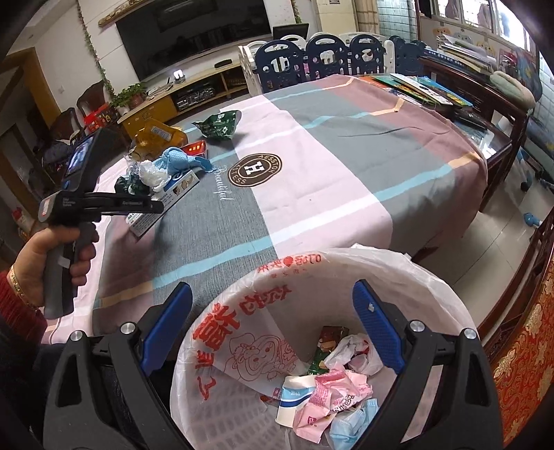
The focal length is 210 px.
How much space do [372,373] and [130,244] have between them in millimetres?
414

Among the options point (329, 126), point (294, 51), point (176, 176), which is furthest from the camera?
point (294, 51)

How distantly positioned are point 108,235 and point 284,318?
33.2 cm

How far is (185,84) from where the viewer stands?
1.736 m

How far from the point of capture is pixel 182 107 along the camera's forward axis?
74.54 inches

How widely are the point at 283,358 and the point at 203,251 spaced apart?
0.592ft

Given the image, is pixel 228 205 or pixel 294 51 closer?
pixel 228 205

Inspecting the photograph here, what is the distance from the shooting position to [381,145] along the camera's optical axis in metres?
0.289

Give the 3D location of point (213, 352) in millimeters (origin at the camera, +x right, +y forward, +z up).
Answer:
(-60, 177, -126)

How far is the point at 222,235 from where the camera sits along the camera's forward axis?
9.69 inches

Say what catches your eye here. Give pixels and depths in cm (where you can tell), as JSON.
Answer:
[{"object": "trash bin", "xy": [433, 277], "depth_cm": 14.9}, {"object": "blue face mask", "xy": [353, 422]}]

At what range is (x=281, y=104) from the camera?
0.459 m

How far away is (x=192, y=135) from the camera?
0.453 m

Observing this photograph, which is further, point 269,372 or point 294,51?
point 294,51

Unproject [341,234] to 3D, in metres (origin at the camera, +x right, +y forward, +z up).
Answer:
(0.069, 0.213, -0.010)

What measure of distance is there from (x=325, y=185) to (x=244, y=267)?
5.56 inches

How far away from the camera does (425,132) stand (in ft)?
0.939

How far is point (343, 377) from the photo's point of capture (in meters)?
0.199
